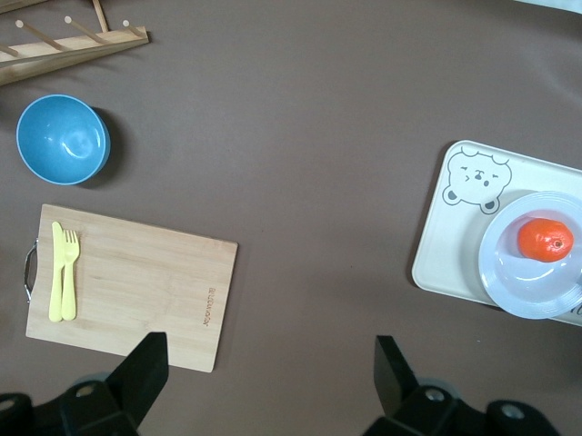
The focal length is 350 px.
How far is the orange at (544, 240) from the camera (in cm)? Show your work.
True size ~ 6.9 cm
Edges: (541, 261), (549, 220)
Size in pixels = sqrt((549 - 541)**2 + (261 - 220)**2) = 42 px
Depth = focal length * true size / size in pixels = 350 * 6.9 / 42 = 57.5 cm
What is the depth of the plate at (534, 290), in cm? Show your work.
True size ~ 21.9 cm
Edges: (530, 194), (530, 318)
Size in pixels = 318 - 194 = 124 px
Depth = focal length * true size / size in pixels = 350 * 21.9 / 124 = 61.8 cm
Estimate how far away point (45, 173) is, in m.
0.55
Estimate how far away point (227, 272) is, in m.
0.60
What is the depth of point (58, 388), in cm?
63.2
